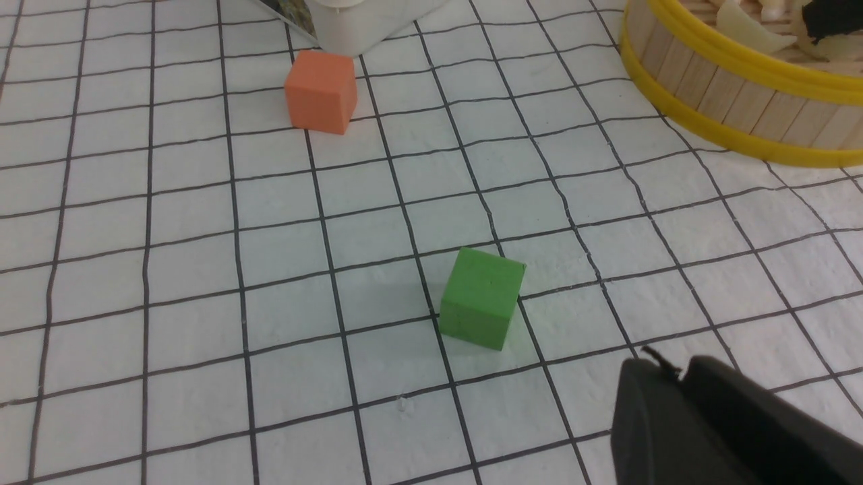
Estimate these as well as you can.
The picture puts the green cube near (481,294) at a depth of 29cm.
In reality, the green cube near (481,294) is 3cm wide.
